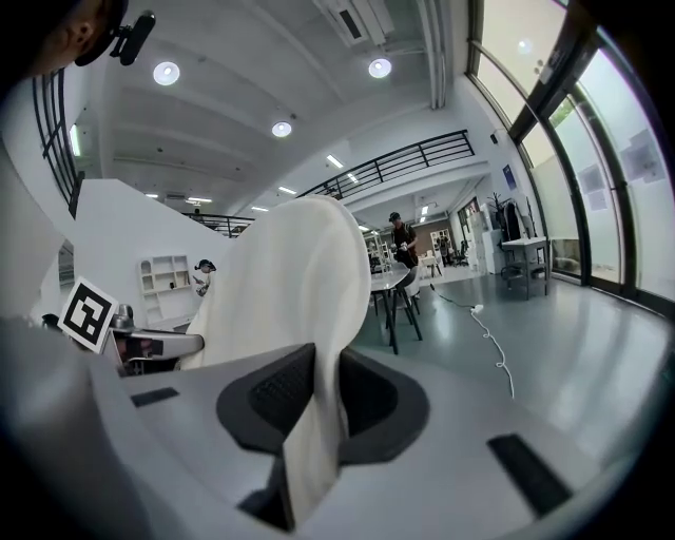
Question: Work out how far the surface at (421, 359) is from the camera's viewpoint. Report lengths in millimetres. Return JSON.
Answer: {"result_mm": 1139}

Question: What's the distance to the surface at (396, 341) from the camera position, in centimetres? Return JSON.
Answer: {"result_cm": 120.6}

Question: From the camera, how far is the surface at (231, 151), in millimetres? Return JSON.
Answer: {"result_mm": 3591}

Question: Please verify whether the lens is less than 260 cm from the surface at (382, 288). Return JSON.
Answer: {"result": true}

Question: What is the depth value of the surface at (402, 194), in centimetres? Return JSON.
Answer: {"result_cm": 328.8}

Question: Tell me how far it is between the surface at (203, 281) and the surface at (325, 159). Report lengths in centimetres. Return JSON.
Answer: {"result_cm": 537.1}

